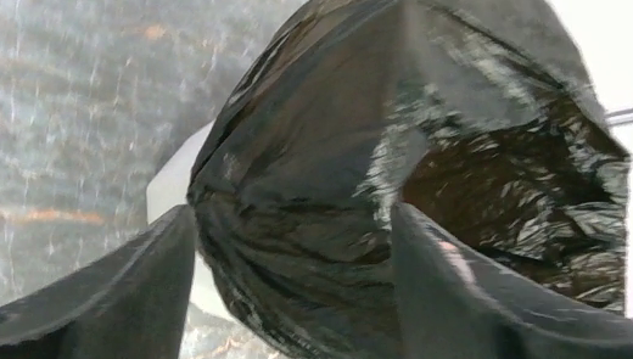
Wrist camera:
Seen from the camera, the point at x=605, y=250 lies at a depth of 317 mm.
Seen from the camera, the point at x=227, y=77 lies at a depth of 491 mm.
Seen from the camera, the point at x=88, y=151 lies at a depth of 400 mm.
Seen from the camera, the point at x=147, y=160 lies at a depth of 431 mm.
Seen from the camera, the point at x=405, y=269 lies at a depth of 125 mm.
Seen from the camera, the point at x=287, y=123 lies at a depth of 216 mm.
